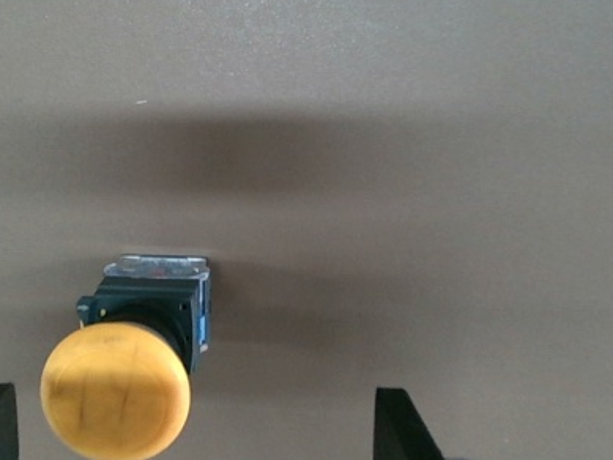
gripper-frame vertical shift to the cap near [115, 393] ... Up by 9 mm
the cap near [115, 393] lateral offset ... Left by 20 mm
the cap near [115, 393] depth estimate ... 150 mm
